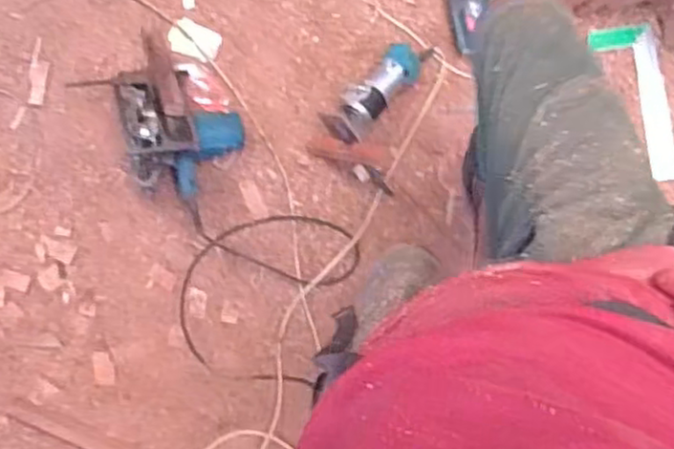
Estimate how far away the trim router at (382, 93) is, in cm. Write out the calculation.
Edge pixels: (416, 50), (334, 137)
Actual size ≈ 23.9 cm
Apparent size = √((416 - 334)² + (137 - 50)²) = 120 px
Focal length ≈ 700 px
Distance from the camera = focal length · actual size / apparent size = 700 · 23.9 / 120 = 139.4 cm
